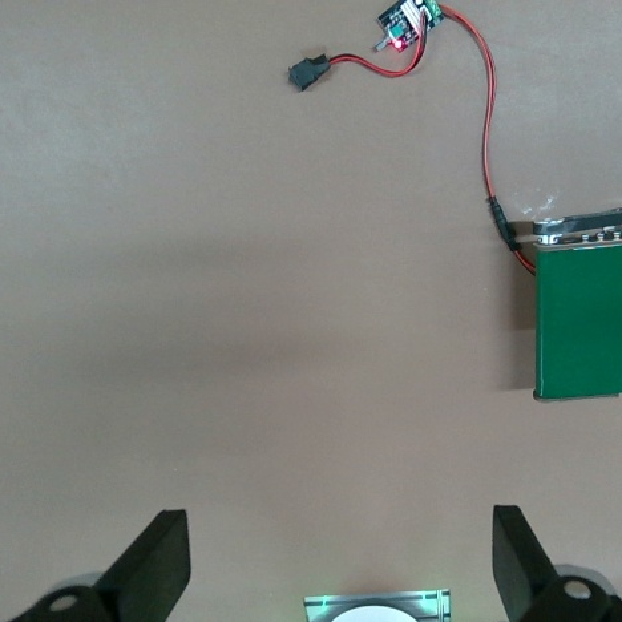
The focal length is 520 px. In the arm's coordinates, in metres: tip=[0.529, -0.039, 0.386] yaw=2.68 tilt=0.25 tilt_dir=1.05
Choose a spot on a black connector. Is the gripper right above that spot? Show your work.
Black connector: at (309, 69)
Going straight down, the gripper lands at: (371, 256)
Error right in the image ≈ -0.053 m
Error up in the image ≈ 0.177 m
Image right, in the arm's axes = (cos(yaw), sin(yaw)) = (cos(2.68), sin(2.68)) = (-0.895, 0.445)
Image up, in the arm's axes = (-sin(yaw), cos(yaw)) = (-0.445, -0.895)
Move = error right × image right + error up × image up = -0.053 × (-0.895, 0.445) + 0.177 × (-0.445, -0.895) = (-0.031, -0.182) m
Goal = tip + move = (0.529, -0.039) + (-0.031, -0.182) = (0.498, -0.221) m
Length of the move = √((-0.031)² + (-0.182)²) = 0.185 m
Lined up (within 0.02 m)? 0.185 ≥ 0.02, so no
